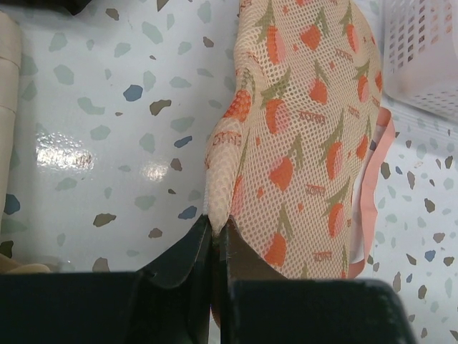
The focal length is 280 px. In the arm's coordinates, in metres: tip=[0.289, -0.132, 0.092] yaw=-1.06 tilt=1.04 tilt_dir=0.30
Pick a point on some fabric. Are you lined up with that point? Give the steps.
Fabric: pixel (288, 145)
Spot straight below the gripper: (188, 220)
Offset right in the picture ≈ 0.060 m
Offset up in the picture ≈ 0.054 m
Picture right, in the arm's axes = (cos(yaw), sin(yaw)) = (cos(-1.06), sin(-1.06)) = (0.489, -0.872)
Picture up, in the arm's axes = (-sin(yaw), cos(yaw)) = (0.872, 0.489)
Move = offset right × picture right + offset up × picture up = 0.060 × (0.489, -0.872) + 0.054 × (0.872, 0.489) = (0.076, -0.026) m
New position = tip + move = (0.289, -0.132) + (0.076, -0.026) = (0.365, -0.158) m
Distance to move = √(0.076² + (-0.026)²) = 0.080 m
Lined up (within 0.02 m)? 0.080 ≥ 0.02, so no
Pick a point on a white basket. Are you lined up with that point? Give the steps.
White basket: pixel (420, 55)
Spot straight below the gripper: (188, 220)
Offset right in the picture ≈ 0.195 m
Offset up in the picture ≈ 0.148 m
Picture right, in the arm's axes = (cos(yaw), sin(yaw)) = (cos(-1.06), sin(-1.06)) = (0.489, -0.872)
Picture up, in the arm's axes = (-sin(yaw), cos(yaw)) = (0.872, 0.489)
Move = offset right × picture right + offset up × picture up = 0.195 × (0.489, -0.872) + 0.148 × (0.872, 0.489) = (0.224, -0.098) m
New position = tip + move = (0.289, -0.132) + (0.224, -0.098) = (0.513, -0.230) m
Distance to move = √(0.224² + (-0.098)²) = 0.244 m
Lined up (within 0.02 m)? 0.244 ≥ 0.02, so no
